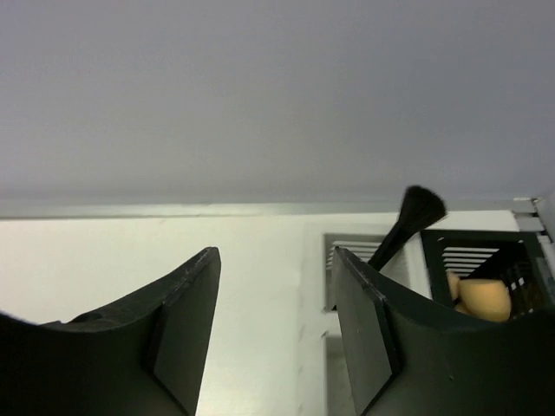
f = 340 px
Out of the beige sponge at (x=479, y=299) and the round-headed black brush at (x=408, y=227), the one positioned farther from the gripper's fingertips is the beige sponge.
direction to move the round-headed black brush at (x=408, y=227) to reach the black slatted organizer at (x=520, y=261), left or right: right
